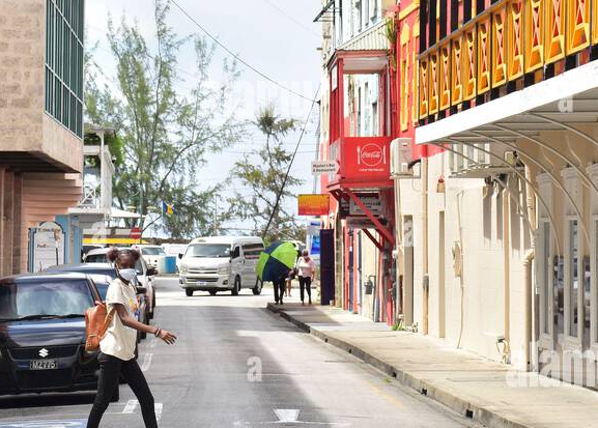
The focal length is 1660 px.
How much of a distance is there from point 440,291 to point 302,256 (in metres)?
33.2

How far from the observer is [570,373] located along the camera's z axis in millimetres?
22469

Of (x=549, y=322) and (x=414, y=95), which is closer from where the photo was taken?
(x=549, y=322)

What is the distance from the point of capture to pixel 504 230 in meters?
26.9

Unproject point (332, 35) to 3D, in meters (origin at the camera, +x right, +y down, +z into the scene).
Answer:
(1.16, -6.24, 57.94)

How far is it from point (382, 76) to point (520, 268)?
17.9 meters

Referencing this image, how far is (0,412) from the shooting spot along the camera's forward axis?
19.8m

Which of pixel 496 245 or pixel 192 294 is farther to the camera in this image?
pixel 192 294

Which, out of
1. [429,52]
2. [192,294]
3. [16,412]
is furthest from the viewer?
[192,294]

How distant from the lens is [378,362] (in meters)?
27.9

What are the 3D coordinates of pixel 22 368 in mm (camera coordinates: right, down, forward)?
(-3285, 1832, 19696)

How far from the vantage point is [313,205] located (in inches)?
2484

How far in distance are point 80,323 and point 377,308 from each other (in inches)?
950

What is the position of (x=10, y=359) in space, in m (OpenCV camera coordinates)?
(-3.43, 1.73, 19.74)

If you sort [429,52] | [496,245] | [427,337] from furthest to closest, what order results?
[427,337], [496,245], [429,52]

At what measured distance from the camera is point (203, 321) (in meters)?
43.2

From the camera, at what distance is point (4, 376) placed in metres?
19.8

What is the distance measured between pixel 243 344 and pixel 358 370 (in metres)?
6.31

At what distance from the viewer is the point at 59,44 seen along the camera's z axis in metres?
45.8

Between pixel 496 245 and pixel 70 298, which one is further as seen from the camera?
pixel 496 245

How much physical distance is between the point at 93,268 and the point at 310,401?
11.8m

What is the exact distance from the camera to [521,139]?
2297 cm

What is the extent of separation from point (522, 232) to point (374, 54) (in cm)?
1725
